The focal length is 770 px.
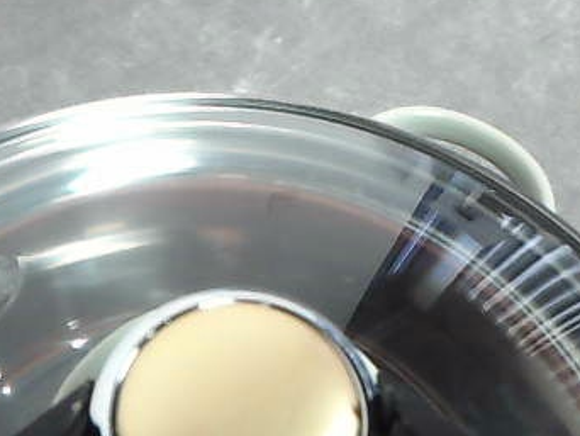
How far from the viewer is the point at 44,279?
0.22 metres

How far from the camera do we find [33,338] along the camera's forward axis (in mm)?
226

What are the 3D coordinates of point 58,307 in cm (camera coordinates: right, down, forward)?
(-7.0, 2.7, 22.8)

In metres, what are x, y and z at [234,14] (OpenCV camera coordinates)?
(-0.033, -0.120, 0.459)

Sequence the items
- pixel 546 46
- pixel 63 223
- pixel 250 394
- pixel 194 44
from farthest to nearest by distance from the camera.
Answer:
pixel 546 46 > pixel 194 44 > pixel 63 223 > pixel 250 394

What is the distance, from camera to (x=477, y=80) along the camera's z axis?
452mm

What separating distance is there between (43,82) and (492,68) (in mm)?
253

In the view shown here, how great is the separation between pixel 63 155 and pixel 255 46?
243 millimetres

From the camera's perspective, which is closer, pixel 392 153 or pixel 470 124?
pixel 392 153

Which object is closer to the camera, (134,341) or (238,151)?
(134,341)

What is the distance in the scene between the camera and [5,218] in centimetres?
21.3

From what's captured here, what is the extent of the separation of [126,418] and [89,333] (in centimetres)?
13.4

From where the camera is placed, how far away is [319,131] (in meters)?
0.23

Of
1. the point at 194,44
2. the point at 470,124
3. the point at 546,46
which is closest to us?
the point at 470,124

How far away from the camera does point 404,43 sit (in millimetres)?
462

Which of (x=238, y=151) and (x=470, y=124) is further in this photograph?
(x=470, y=124)

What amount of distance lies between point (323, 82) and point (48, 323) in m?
0.25

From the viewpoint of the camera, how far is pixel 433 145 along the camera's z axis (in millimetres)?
226

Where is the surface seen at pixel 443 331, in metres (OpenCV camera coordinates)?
(0.046, 0.034, 0.235)

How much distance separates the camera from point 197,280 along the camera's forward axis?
0.24m

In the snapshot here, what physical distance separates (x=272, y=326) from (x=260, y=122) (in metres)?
0.13

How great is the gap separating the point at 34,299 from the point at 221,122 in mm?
77

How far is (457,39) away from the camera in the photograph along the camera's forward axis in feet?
1.54
